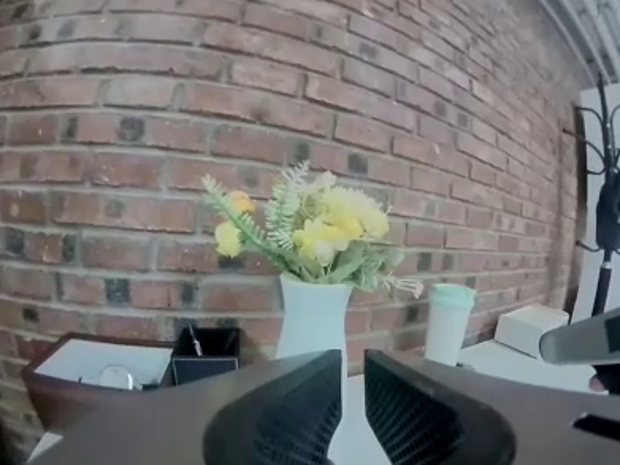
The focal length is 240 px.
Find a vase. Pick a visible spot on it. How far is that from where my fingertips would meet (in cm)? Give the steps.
Where the fingertips would meet: at (362, 348), depth ≈ 11.0 cm
Vase: at (313, 308), depth ≈ 22.5 cm
Ahead = object depth - fingertip depth = 22.5 - 11.0 = 11.5 cm
Right of the fingertips ≈ -4.0 cm
Down from the fingertips ≈ 1.5 cm
Straight-line distance = √(ahead² + right² + down²) = √(11.5² + (-4.0)² + 1.5²) = 12.3 cm
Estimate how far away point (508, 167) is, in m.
0.630
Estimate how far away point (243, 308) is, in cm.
35.5
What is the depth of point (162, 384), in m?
0.211
